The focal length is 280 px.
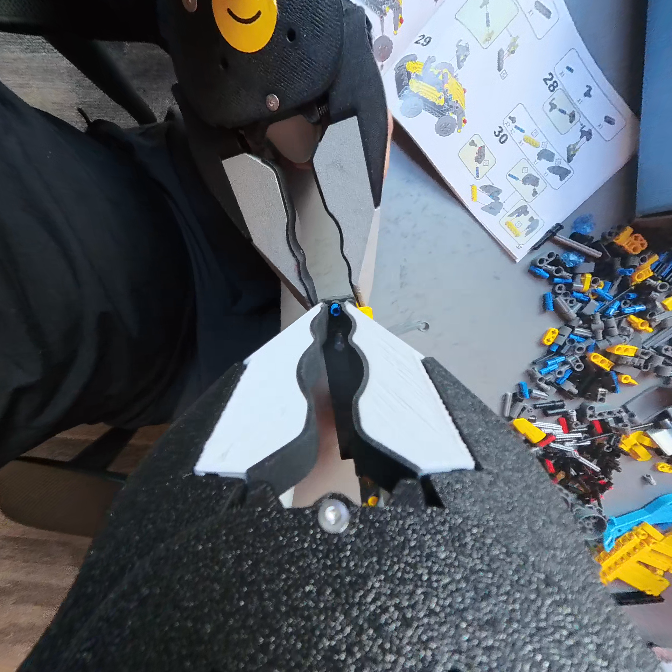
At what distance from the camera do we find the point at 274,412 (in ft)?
0.252

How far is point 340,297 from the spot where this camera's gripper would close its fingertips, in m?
0.023

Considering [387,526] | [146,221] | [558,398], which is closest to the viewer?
[387,526]

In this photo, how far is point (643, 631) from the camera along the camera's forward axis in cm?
32.1

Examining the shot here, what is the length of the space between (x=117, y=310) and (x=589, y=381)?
1.440ft

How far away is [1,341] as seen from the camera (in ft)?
0.641

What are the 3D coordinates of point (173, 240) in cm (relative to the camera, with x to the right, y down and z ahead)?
(-18.5, -10.8, 31.9)

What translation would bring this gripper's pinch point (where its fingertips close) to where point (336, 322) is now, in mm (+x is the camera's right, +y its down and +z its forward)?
(1, 7, 5)

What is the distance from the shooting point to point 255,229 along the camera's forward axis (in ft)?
0.513

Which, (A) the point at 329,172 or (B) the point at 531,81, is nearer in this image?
(A) the point at 329,172

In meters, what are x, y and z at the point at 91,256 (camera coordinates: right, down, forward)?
(-0.209, -0.068, 0.241)

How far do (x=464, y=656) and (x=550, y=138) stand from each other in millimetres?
307

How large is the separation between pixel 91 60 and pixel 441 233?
0.469 meters

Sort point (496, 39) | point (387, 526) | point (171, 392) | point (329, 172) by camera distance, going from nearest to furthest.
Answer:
point (387, 526), point (329, 172), point (496, 39), point (171, 392)

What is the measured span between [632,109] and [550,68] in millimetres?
72

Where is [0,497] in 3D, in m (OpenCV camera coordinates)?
(-0.436, 0.210, 0.366)

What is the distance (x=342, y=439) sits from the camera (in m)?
0.174

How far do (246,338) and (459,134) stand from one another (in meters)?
0.313

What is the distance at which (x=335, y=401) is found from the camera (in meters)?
0.170

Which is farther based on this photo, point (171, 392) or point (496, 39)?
point (171, 392)

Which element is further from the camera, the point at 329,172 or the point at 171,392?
the point at 171,392

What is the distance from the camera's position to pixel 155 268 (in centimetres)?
29.4

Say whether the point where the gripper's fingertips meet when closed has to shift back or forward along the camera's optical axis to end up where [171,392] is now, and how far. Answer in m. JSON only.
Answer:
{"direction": "forward", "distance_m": 0.212}

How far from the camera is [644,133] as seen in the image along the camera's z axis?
206 mm

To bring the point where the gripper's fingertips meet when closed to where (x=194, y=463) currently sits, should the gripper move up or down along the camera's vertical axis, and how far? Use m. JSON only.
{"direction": "down", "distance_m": 0.043}

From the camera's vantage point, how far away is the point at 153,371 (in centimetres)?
32.5

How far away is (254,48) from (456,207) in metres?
0.181
